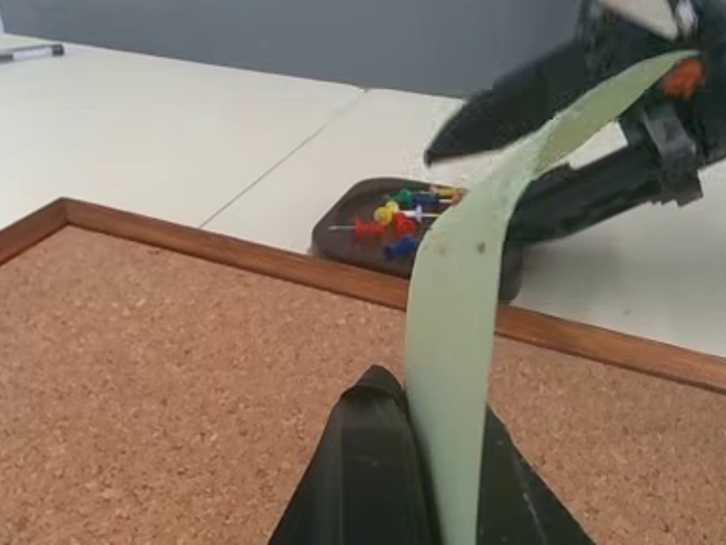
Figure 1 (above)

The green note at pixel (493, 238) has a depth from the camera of eight centimetres.
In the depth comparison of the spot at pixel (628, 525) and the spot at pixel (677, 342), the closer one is the spot at pixel (628, 525).
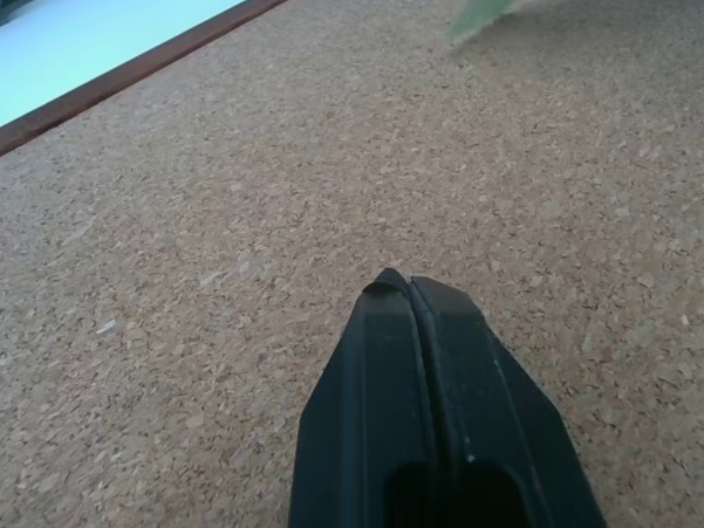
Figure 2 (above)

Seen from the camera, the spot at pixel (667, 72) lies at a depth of sixteen centimetres.
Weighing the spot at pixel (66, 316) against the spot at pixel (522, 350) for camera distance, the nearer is the spot at pixel (522, 350).
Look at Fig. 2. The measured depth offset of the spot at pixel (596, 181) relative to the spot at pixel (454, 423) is seven centimetres.
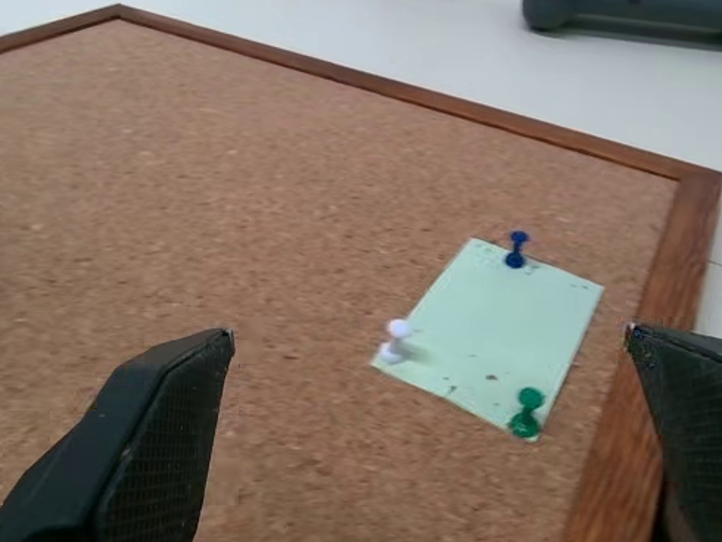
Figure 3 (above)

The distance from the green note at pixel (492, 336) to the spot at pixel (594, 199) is ten centimetres.
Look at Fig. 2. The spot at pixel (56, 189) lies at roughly seventeen centimetres from the camera.
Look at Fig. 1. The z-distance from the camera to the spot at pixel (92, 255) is twenty-nine centimetres.
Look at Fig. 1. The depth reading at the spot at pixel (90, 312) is twenty-five centimetres.
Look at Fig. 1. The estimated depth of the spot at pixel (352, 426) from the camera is seven centimetres.
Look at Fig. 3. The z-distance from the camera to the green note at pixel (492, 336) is eighteen centimetres.
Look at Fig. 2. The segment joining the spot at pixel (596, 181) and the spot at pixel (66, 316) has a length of thirteen centimetres.
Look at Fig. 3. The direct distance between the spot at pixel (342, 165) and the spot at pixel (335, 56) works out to seventeen centimetres.
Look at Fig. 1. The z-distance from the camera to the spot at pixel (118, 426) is twenty centimetres.
